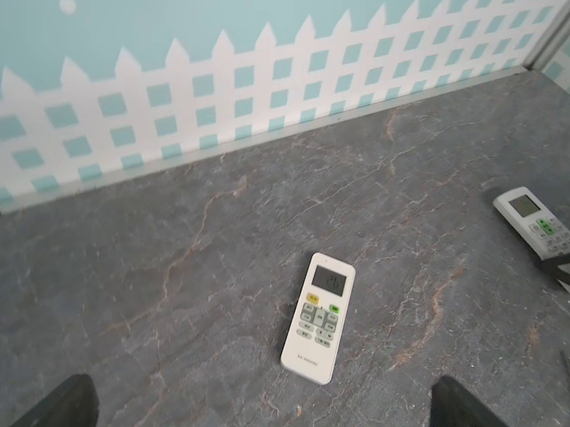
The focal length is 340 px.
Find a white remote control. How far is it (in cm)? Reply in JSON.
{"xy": [311, 346], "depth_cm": 35.8}
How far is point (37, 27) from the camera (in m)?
0.34
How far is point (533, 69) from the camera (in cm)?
72.2
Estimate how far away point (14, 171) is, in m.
0.45
